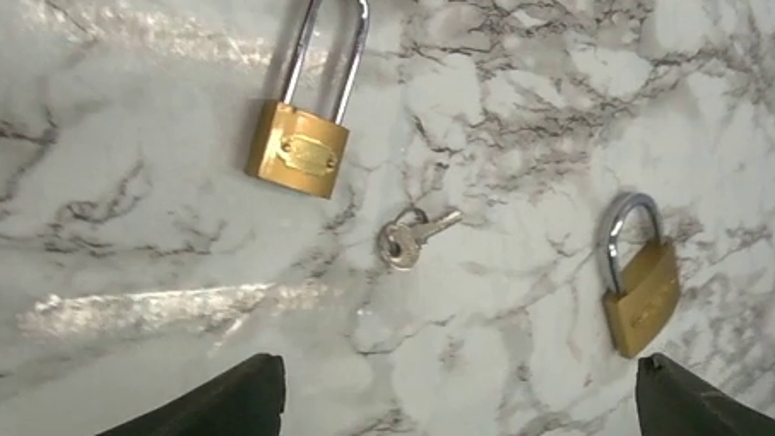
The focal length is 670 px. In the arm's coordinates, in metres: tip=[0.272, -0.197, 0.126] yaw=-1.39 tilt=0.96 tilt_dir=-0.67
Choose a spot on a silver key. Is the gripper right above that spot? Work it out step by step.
Silver key: pixel (401, 241)
Where the gripper would land: (219, 271)
Gap right in the picture ≈ 0.077 m
Gap up in the picture ≈ -0.004 m
Picture right, in the arm's axes = (cos(yaw), sin(yaw)) = (cos(-1.39), sin(-1.39)) = (0.180, -0.984)
Picture up, in the arm's axes = (-sin(yaw), cos(yaw)) = (0.984, 0.180)
Move = gap right × picture right + gap up × picture up = 0.077 × (0.180, -0.984) + (-0.004) × (0.984, 0.180) = (0.010, -0.076) m
Goal = tip + move = (0.272, -0.197) + (0.010, -0.076) = (0.282, -0.273) m
Distance to move = √(0.010² + (-0.076)²) = 0.077 m
Lined up (within 0.02 m)? 0.077 ≥ 0.02, so no
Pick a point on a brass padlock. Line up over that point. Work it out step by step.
Brass padlock: pixel (298, 147)
Where the gripper would land: (219, 271)
Gap right in the picture ≈ 0.026 m
Gap up in the picture ≈ 0.039 m
Picture right, in the arm's axes = (cos(yaw), sin(yaw)) = (cos(-1.39), sin(-1.39)) = (0.180, -0.984)
Picture up, in the arm's axes = (-sin(yaw), cos(yaw)) = (0.984, 0.180)
Move = gap right × picture right + gap up × picture up = 0.026 × (0.180, -0.984) + 0.039 × (0.984, 0.180) = (0.043, -0.019) m
Goal = tip + move = (0.272, -0.197) + (0.043, -0.019) = (0.315, -0.216) m
Distance to move = √(0.043² + (-0.019)²) = 0.047 m
Lined up before the move (within 0.02 m)? 0.047 ≥ 0.02, so no
